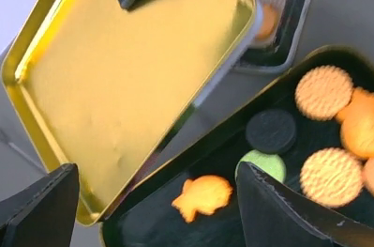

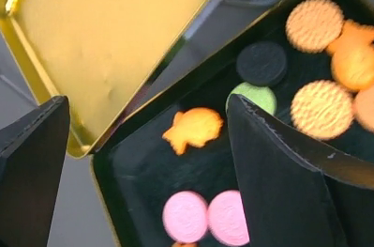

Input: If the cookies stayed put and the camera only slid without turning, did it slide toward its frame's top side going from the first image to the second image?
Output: no
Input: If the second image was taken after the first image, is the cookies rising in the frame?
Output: yes
